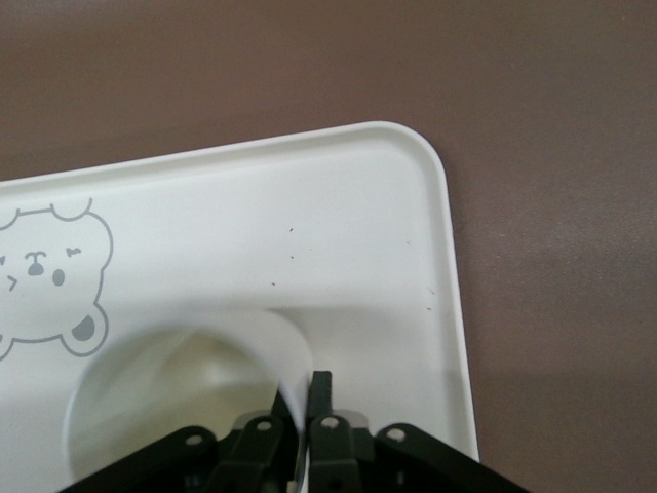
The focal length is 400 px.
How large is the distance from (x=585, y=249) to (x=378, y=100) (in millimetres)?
123

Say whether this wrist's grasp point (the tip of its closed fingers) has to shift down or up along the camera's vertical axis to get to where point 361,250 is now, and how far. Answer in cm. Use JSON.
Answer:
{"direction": "up", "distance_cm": 5.9}

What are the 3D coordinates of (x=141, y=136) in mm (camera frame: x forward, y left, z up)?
(228, 110, 65)

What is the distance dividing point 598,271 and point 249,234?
0.554 ft

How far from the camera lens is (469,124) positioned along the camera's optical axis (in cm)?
19.6

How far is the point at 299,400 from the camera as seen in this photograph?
13.5cm

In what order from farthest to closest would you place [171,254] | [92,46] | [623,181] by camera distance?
[92,46], [171,254], [623,181]

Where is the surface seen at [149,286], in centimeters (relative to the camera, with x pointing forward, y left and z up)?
(21.7, 10.0, -2.1)

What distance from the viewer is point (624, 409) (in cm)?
17.5

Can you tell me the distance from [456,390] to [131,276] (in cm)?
17.9

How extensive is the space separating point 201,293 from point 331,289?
0.070 metres

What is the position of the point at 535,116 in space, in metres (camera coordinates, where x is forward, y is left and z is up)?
(0.191, -0.099, 0.064)

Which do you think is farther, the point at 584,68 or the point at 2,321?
the point at 2,321

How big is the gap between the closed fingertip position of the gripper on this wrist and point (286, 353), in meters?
0.018

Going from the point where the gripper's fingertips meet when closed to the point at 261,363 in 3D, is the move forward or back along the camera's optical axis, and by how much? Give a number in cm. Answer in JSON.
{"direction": "forward", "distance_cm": 3.7}

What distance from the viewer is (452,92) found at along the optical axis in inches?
7.84

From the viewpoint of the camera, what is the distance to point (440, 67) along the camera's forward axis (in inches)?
7.92

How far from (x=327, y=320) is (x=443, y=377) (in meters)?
0.061

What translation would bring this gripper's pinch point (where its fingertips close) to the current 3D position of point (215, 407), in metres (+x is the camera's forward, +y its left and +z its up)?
(0.029, 0.046, -0.018)

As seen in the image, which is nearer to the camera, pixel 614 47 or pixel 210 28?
pixel 614 47

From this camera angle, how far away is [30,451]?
8.75 inches

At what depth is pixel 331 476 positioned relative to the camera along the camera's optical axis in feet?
0.287

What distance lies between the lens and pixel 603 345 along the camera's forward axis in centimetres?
17.8

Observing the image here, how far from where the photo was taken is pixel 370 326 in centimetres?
19.3

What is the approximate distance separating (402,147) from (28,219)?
221mm

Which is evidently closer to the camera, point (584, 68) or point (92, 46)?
point (584, 68)

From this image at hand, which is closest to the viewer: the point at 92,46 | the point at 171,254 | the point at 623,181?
the point at 623,181
